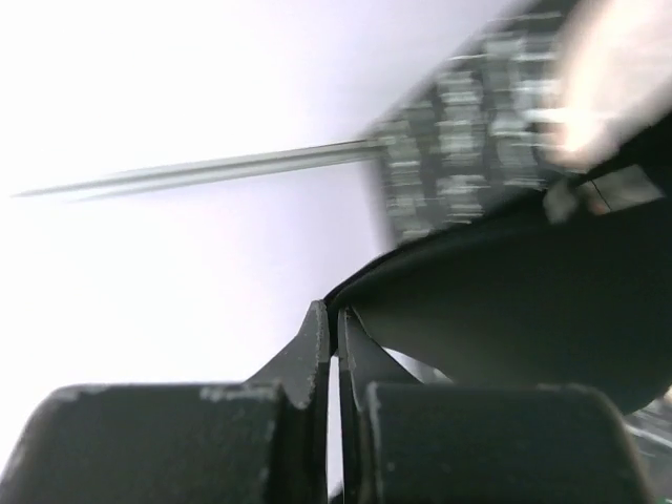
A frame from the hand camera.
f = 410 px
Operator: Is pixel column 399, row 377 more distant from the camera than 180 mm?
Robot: no
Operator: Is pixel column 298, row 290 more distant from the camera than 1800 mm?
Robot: no
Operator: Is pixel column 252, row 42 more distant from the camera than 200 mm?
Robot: yes
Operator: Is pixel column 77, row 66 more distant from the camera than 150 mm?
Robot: yes
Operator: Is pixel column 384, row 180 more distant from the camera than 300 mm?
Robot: yes
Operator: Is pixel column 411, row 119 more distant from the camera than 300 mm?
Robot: yes
